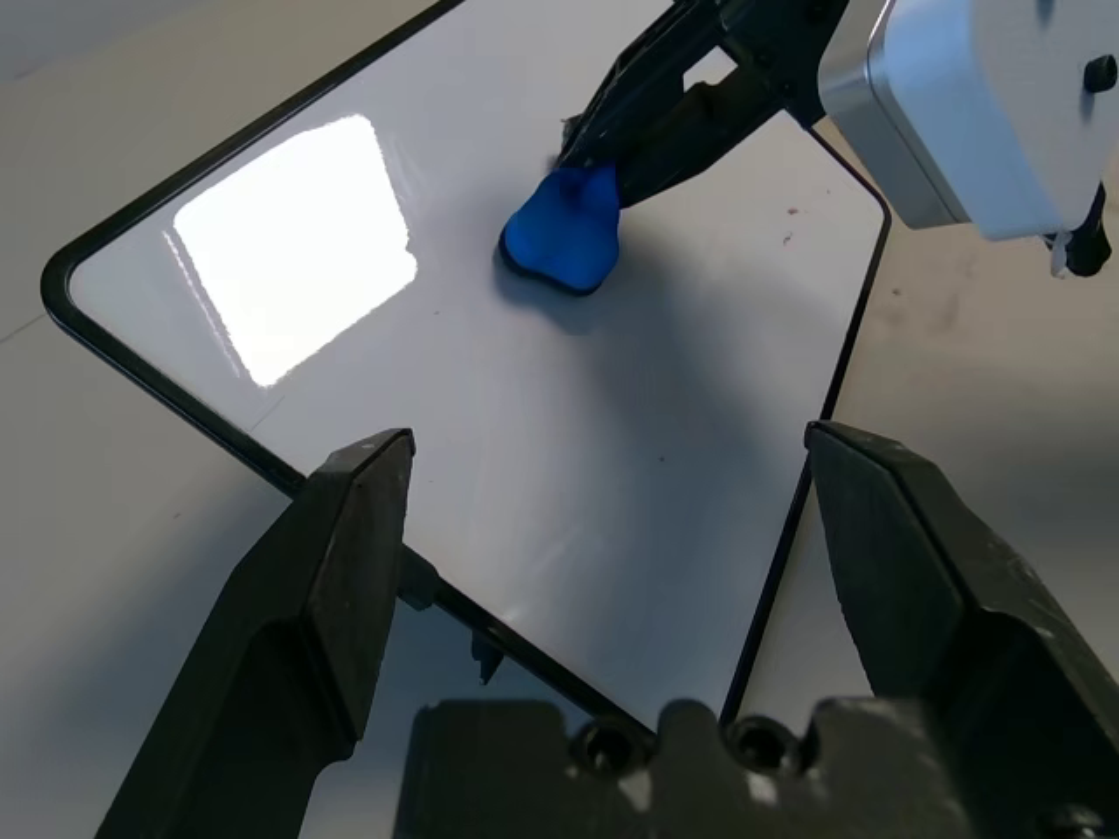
Quick check: width of the eraser? (in millimeters) Roughly is fine.
Answer:
38 mm.
Tell me the distance from the viewpoint to the eraser. (in millimeters) Roughly is fine.
Answer:
221 mm.
